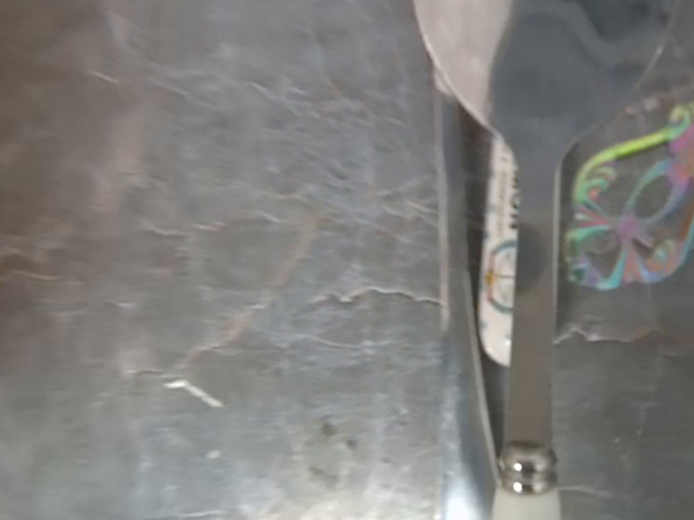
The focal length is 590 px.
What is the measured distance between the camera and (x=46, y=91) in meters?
0.177

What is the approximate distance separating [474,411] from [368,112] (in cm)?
6.7

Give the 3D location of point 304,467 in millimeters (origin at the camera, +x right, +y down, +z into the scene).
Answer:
(-9, 47, 148)

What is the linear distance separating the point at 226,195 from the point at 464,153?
0.059m

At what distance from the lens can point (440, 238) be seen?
0.433 feet

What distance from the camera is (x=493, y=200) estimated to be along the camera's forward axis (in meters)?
0.126

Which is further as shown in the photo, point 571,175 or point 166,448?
point 166,448

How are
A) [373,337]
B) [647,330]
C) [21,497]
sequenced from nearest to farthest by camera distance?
[647,330] < [373,337] < [21,497]

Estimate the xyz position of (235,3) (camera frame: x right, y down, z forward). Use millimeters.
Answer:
(-23, -54, 153)

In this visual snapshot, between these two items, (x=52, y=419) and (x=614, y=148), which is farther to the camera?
(x=52, y=419)

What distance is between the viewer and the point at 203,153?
0.158 metres

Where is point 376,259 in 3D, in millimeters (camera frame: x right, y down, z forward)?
(8, 0, 139)

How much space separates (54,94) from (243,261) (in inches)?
2.47

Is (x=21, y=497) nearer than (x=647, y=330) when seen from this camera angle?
No

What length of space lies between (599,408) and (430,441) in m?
0.040

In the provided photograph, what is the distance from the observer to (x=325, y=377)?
0.476 ft

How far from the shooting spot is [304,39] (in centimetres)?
14.5

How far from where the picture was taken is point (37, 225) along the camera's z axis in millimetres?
179

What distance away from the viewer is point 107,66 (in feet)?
0.553

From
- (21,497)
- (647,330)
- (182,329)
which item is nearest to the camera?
(647,330)

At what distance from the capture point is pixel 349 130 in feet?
0.463
